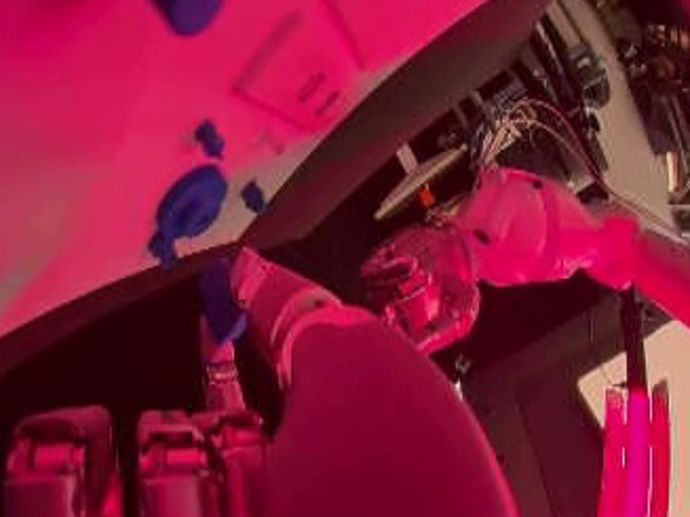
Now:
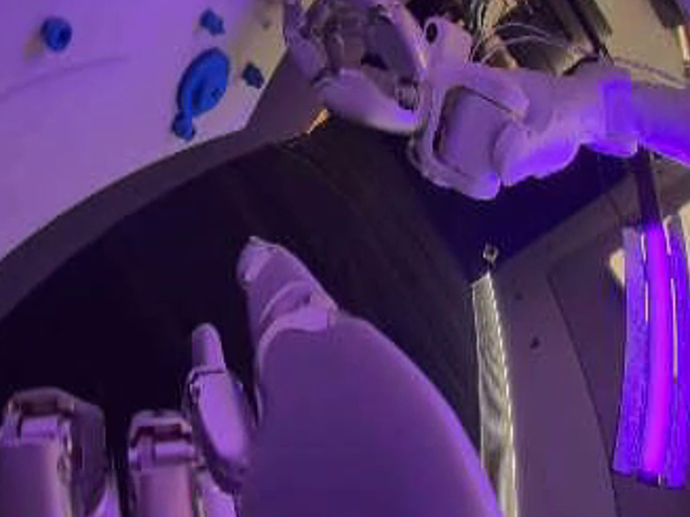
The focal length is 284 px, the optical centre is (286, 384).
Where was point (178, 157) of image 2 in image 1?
[156, 267]
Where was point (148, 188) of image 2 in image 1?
[118, 297]
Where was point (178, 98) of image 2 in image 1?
[158, 217]
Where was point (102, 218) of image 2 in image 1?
[59, 329]
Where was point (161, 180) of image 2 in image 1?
[134, 289]
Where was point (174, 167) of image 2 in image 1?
[151, 276]
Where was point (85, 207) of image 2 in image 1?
[37, 322]
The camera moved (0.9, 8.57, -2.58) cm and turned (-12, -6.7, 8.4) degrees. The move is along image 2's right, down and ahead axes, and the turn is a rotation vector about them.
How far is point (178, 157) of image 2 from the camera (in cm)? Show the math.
Same point in image 1: (156, 267)
Lens distortion: too large to triangulate
Depth by eye ≈ 29.2 cm
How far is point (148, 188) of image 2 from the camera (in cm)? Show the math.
Same point in image 1: (118, 297)
Lens distortion: too large to triangulate
Depth by eye ≈ 28.8 cm
